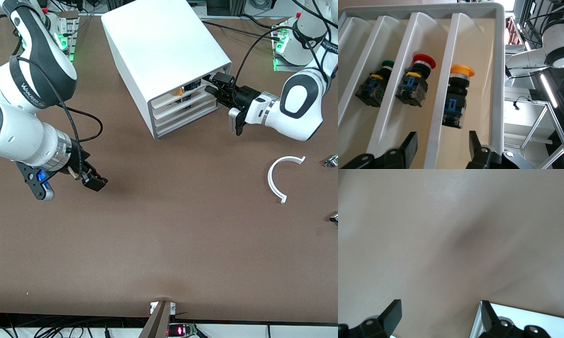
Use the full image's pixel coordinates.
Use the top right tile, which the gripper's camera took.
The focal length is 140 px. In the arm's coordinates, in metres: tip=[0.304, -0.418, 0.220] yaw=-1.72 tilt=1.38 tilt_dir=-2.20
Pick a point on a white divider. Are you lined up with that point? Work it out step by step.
White divider: at (440, 105)
Where the gripper would land if lowered vertically: (392, 128)
Error right in the picture ≈ 0.011 m
Error up in the picture ≈ 0.039 m
Picture right, in the arm's axes = (cos(yaw), sin(yaw)) = (cos(-1.72), sin(-1.72)) = (-0.149, -0.989)
Picture up, in the arm's axes = (-sin(yaw), cos(yaw)) = (0.989, -0.149)
Move = error right * picture right + error up * picture up = 0.011 * (-0.149, -0.989) + 0.039 * (0.989, -0.149) = (0.037, -0.017) m
Goal = tip + move = (0.304, -0.418) + (0.037, -0.017) = (0.341, -0.435) m
Distance to move = sqrt(0.037^2 + (-0.017)^2) = 0.041 m
Lined up (within 0.02 m)? 0.041 >= 0.02, so no
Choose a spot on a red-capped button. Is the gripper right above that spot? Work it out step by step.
Red-capped button: at (417, 85)
Where the gripper would land if lowered vertically: (392, 128)
Error right in the picture ≈ 0.048 m
Error up in the picture ≈ 0.041 m
Picture right, in the arm's axes = (cos(yaw), sin(yaw)) = (cos(-1.72), sin(-1.72)) = (-0.149, -0.989)
Picture up, in the arm's axes = (-sin(yaw), cos(yaw)) = (0.989, -0.149)
Move = error right * picture right + error up * picture up = 0.048 * (-0.149, -0.989) + 0.041 * (0.989, -0.149) = (0.033, -0.054) m
Goal = tip + move = (0.304, -0.418) + (0.033, -0.054) = (0.337, -0.472) m
Distance to move = sqrt(0.033^2 + (-0.054)^2) = 0.063 m
Lined up (within 0.02 m)? 0.063 >= 0.02, so no
